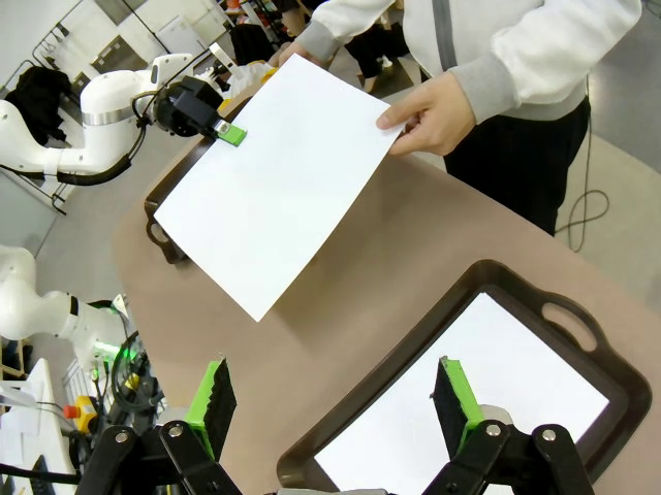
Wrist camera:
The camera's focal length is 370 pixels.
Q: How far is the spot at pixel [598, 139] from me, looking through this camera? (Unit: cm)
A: It's about 133.4 cm away.
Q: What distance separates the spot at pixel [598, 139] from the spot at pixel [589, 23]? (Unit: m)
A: They're about 1.411 m apart.
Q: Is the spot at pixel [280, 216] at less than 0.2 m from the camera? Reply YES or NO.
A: NO
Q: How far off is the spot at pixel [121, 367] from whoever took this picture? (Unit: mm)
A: Roughly 838 mm from the viewpoint.
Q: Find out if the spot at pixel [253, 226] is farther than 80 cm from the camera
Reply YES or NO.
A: NO
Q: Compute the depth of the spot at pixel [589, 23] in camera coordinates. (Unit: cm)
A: Depth: 29.7 cm.
